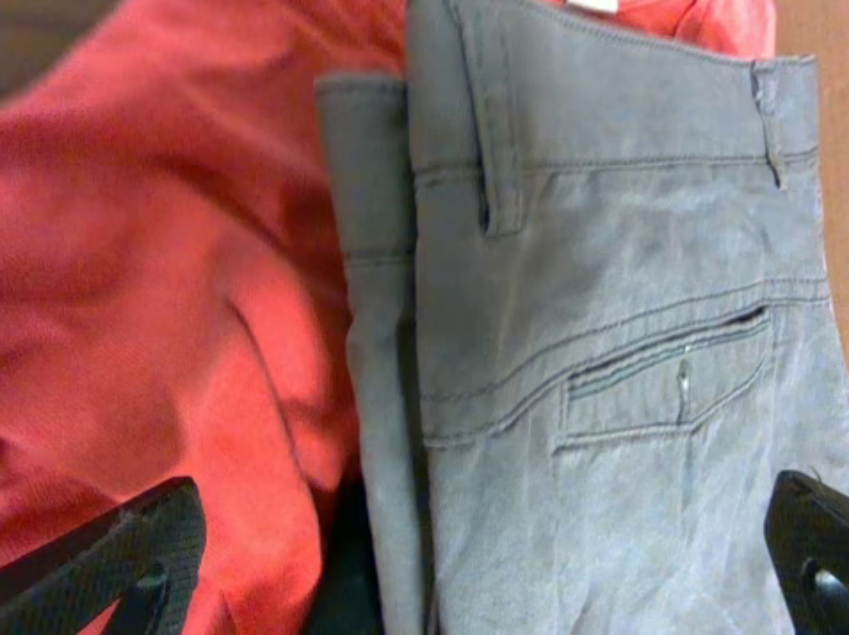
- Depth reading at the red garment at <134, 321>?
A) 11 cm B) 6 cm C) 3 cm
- A
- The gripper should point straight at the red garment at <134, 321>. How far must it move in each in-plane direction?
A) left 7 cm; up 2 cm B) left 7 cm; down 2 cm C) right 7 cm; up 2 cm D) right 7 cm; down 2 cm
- A
